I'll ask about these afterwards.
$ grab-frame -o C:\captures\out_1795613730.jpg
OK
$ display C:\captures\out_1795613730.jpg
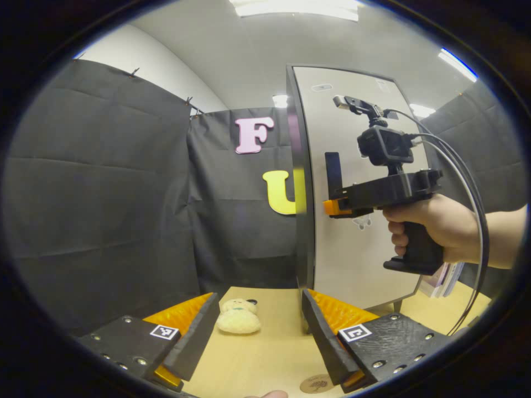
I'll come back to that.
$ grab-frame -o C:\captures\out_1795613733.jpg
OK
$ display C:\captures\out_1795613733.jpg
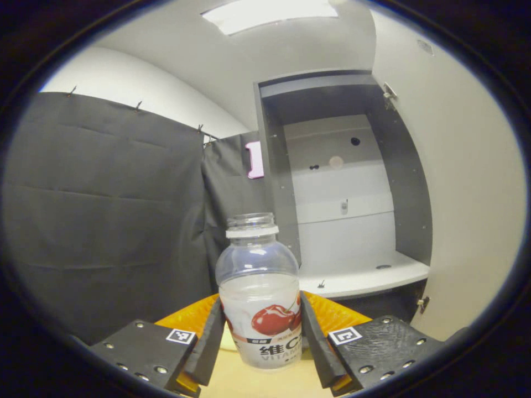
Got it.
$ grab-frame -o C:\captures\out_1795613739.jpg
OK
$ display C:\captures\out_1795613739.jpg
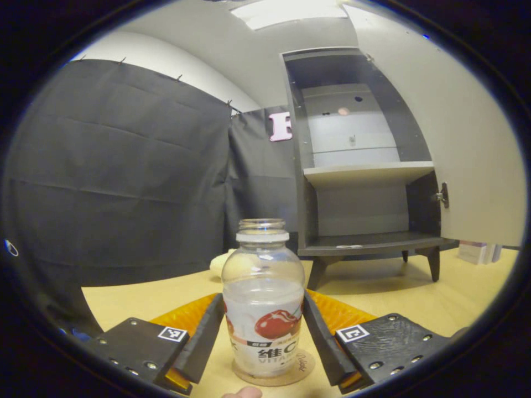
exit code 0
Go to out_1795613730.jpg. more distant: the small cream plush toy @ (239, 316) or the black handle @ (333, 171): The small cream plush toy.
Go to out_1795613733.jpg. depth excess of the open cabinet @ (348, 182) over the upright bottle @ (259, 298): 49.4 centimetres.
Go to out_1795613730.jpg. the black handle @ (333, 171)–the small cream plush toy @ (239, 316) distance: 60.0 centimetres.
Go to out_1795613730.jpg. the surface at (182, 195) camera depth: 104.1 centimetres.
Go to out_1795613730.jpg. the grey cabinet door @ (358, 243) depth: 37.9 centimetres.
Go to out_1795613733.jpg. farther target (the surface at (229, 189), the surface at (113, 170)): The surface at (229, 189).
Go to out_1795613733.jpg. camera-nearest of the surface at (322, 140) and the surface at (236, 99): The surface at (322, 140).
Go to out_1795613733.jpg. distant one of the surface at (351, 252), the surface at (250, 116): The surface at (250, 116).
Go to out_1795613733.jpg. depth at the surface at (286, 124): 68.1 centimetres.
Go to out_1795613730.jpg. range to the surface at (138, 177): 73.0 centimetres.
